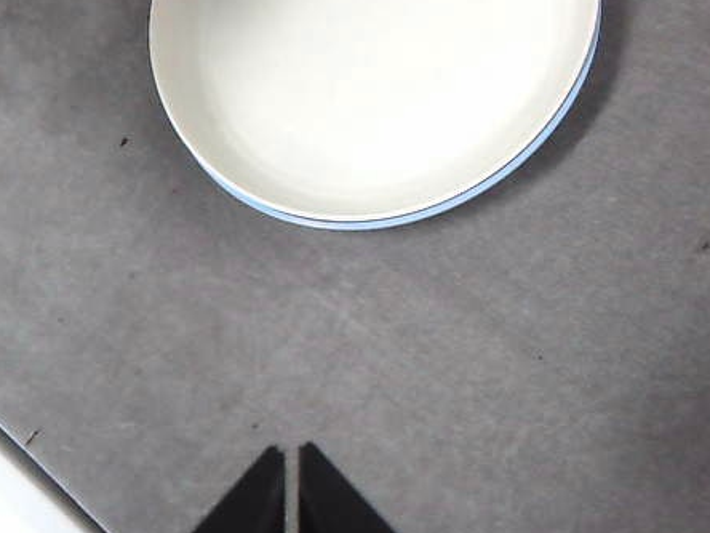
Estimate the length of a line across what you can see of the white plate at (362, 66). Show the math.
Physical size ≈ 19.5 cm
Edges: (154, 70), (586, 70)
Size in the image = 586 - 154 = 432 px
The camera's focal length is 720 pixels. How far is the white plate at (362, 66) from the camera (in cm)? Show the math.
Depth = focal length · physical size / size in the image = 720 · 19.5 / 432 = 32.5 cm
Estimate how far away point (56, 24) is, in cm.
41.6
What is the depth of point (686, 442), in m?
0.279
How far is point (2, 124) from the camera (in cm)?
40.9
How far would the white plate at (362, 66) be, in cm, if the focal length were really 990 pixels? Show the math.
Depth = focal length · physical size / size in the image = 990 · 19.5 / 432 = 44.7 cm
